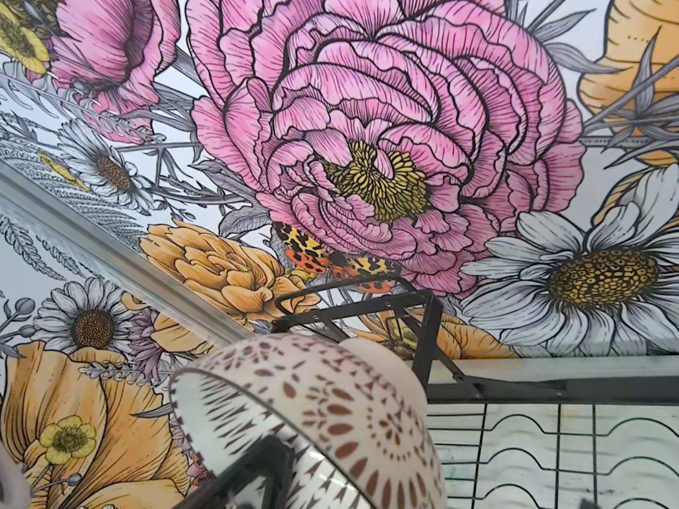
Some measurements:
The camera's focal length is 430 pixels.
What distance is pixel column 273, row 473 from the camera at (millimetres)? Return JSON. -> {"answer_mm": 196}
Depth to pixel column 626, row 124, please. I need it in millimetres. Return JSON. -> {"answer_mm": 263}
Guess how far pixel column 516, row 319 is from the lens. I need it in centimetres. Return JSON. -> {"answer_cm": 48.3}
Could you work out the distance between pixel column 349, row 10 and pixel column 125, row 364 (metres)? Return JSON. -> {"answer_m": 0.617}
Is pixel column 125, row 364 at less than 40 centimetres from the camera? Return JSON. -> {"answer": false}
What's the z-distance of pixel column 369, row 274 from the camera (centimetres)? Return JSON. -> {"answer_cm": 53.1}
